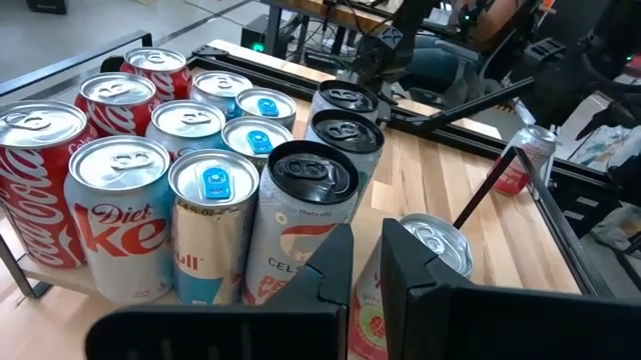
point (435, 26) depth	181 centimeters
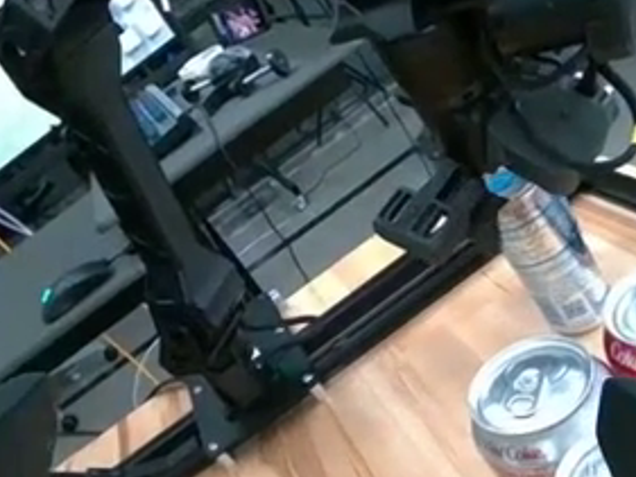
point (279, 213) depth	334 centimeters
